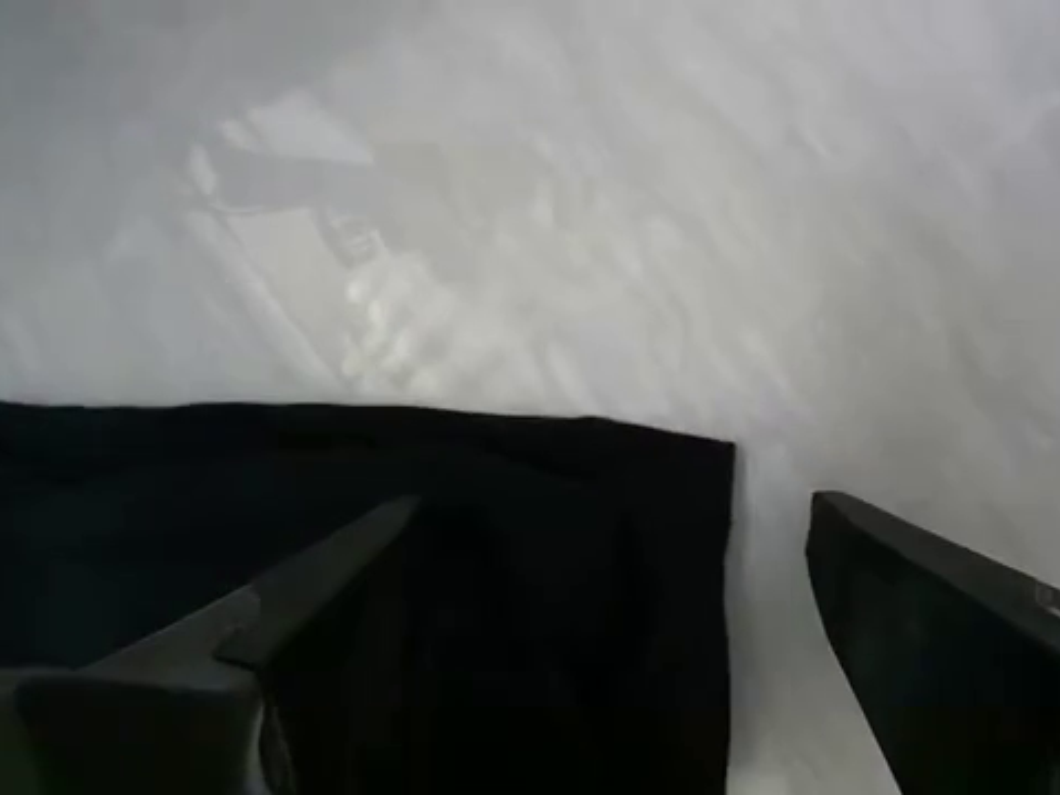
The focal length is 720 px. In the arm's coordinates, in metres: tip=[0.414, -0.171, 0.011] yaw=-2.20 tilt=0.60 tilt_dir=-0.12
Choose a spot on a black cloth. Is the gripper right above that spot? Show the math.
Black cloth: at (168, 509)
Going straight down, the gripper lands at: (640, 528)
Error right in the image: about -0.102 m
Error up in the image: about 0.004 m
Image right, in the arm's axes = (cos(yaw), sin(yaw)) = (cos(-2.20), sin(-2.20)) = (-0.589, -0.808)
Image up, in the arm's axes = (-sin(yaw), cos(yaw)) = (0.808, -0.589)
Move = error right * image right + error up * image up = -0.102 * (-0.589, -0.808) + 0.004 * (0.808, -0.589) = (0.063, 0.080) m
Goal = tip + move = (0.414, -0.171) + (0.063, 0.080) = (0.477, -0.091) m
Length of the move = sqrt(0.063^2 + 0.080^2) = 0.102 m
Lined up (within 0.02 m)? 0.102 >= 0.02, so no
